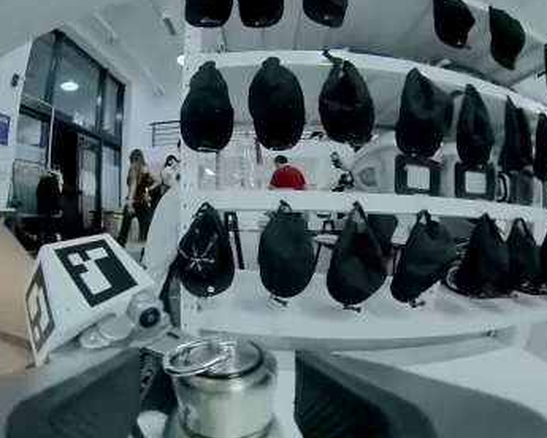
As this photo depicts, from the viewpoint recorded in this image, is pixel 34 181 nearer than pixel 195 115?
No

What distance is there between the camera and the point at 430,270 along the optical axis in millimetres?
603

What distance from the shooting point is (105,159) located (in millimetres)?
4579

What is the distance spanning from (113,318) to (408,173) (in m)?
0.941

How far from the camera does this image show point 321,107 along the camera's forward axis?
2.033 ft

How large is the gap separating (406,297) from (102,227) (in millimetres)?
5125

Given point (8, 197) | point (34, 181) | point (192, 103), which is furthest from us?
point (34, 181)

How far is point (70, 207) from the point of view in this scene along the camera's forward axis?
9.559 ft

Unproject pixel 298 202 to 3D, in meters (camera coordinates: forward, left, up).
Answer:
(0.650, -0.068, 0.044)

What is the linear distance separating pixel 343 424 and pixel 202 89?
2.091 ft

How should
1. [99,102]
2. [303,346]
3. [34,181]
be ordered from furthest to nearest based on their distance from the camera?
[99,102] → [34,181] → [303,346]

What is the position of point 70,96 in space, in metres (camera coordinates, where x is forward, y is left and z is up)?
(3.340, 3.791, 2.526)

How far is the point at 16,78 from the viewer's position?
1.888 m

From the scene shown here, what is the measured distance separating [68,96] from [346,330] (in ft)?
18.284

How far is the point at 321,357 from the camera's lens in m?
0.094

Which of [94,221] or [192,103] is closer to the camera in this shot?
[192,103]

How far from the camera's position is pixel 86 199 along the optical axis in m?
3.905

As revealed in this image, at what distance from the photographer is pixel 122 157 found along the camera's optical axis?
520.5cm

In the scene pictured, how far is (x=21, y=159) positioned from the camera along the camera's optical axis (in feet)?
7.692

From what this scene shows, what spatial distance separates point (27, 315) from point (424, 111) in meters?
0.835

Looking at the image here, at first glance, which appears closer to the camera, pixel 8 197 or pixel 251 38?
pixel 251 38

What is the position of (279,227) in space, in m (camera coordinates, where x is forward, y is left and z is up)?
(0.588, -0.016, -0.021)

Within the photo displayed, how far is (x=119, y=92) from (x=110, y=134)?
1323 millimetres
